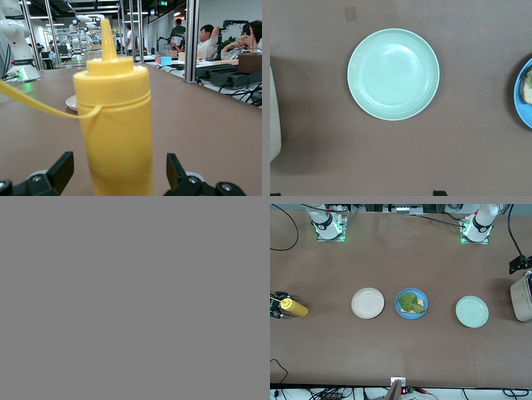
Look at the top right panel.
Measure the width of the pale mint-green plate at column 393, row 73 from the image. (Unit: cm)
It measures about 20.2 centimetres.
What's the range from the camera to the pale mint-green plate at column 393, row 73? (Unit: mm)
It's roughly 567 millimetres from the lens.
